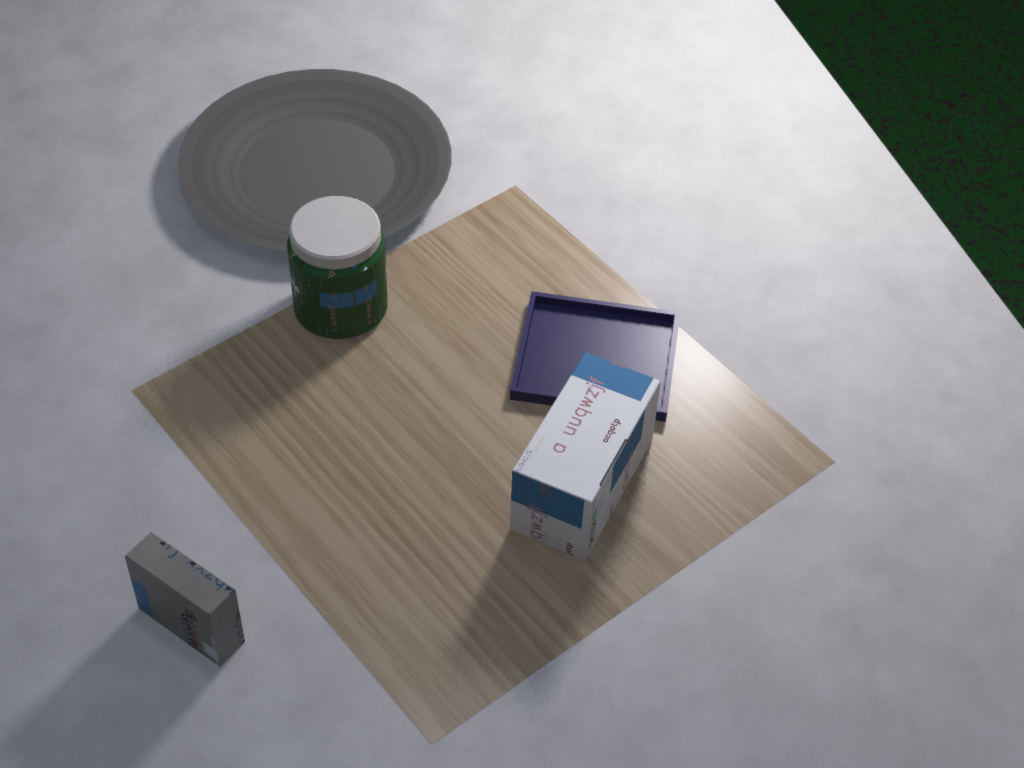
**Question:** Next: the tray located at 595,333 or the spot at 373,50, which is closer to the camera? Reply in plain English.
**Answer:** Between the tray located at 595,333 and the spot at 373,50, the one more in the foreground is the tray located at 595,333.

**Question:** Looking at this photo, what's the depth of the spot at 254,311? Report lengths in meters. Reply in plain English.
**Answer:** Measured from the camera, the spot at 254,311 is 1.43m away.

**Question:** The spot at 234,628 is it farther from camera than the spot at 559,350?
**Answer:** No.

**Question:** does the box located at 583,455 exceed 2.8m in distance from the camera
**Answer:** No.

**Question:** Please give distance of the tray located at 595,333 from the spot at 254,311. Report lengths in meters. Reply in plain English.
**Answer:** The straight-line distance between the tray located at 595,333 and the spot at 254,311 is 0.30m.

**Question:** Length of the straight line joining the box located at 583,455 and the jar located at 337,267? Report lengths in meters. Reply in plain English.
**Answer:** Measured point to point, the box located at 583,455 and the jar located at 337,267 are 0.27m apart.

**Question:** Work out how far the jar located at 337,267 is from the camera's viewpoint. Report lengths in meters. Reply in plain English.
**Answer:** The distance from the camera to the jar located at 337,267 is 1.34m.

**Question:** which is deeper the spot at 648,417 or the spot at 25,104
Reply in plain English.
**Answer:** Measured from the camera, the farther of the spot at 648,417 and the spot at 25,104 is the spot at 25,104.

